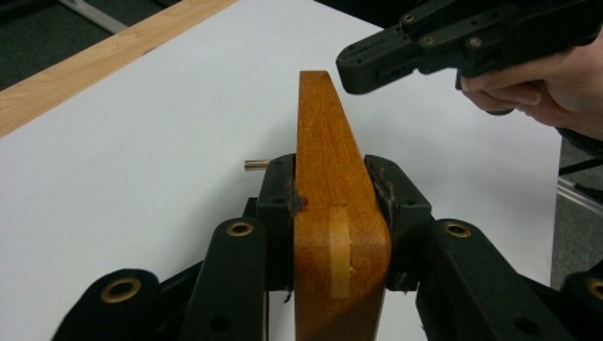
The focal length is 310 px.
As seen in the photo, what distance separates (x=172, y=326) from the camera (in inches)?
2.48

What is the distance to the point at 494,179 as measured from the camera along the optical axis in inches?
13.09

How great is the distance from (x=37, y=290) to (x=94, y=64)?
0.296 meters

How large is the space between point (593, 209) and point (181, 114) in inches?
56.27

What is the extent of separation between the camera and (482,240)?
0.225 ft

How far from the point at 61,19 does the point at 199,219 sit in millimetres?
1722

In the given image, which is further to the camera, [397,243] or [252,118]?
[252,118]

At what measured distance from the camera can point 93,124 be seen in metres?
0.317

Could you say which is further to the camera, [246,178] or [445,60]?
[246,178]

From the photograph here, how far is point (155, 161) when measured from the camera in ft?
0.978

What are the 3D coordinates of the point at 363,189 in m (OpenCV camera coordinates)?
(0.017, 0.005, 0.084)

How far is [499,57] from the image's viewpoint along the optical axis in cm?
15.5

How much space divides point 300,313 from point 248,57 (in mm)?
389

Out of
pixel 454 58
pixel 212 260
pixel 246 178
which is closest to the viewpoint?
pixel 212 260

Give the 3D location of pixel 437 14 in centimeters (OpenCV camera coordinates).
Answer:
(7.7, -8.9, 17.4)

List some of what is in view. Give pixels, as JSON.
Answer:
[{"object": "small brass pin", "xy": [258, 166]}]

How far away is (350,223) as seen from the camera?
7.4cm

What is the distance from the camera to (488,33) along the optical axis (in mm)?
150
